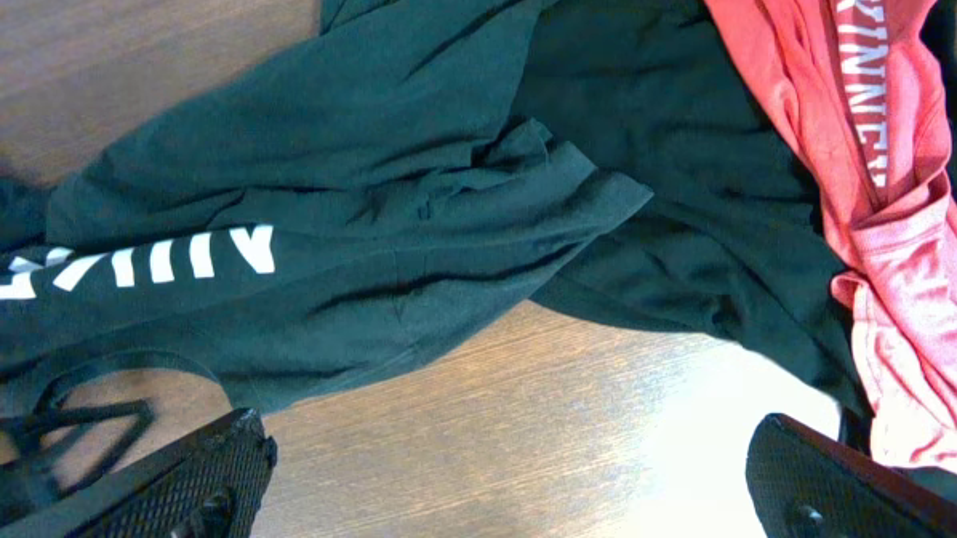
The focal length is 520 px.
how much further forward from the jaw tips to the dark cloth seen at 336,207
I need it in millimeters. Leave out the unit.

313

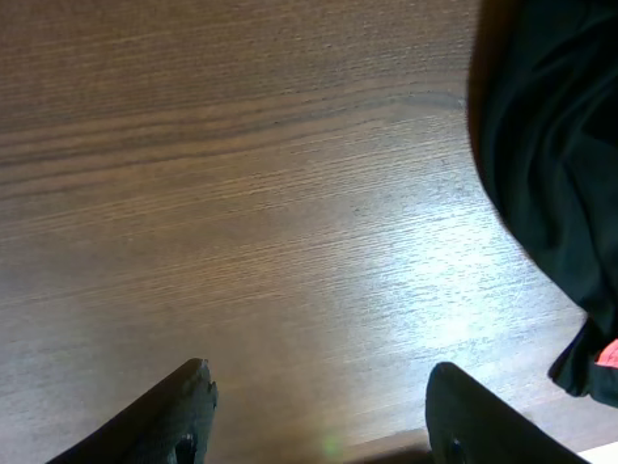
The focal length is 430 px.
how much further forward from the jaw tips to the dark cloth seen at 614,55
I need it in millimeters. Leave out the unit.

183

